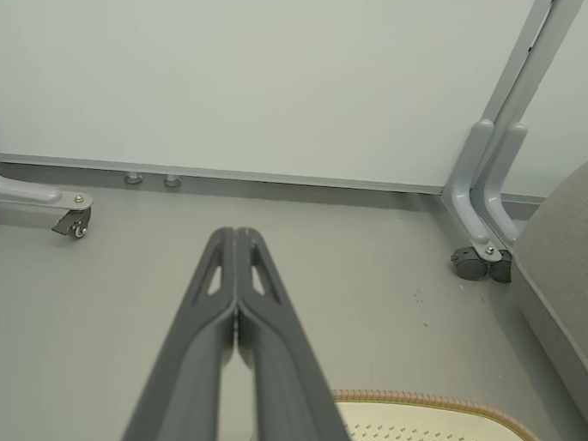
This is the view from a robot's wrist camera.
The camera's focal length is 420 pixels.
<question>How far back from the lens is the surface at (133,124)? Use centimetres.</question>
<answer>76.6 cm</answer>
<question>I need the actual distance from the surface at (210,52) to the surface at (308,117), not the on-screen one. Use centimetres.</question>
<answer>21.7 cm</answer>
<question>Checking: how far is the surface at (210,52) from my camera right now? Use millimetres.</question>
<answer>706 mm</answer>
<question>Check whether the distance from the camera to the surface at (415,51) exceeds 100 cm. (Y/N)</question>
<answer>N</answer>
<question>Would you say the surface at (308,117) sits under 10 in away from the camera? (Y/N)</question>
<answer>N</answer>
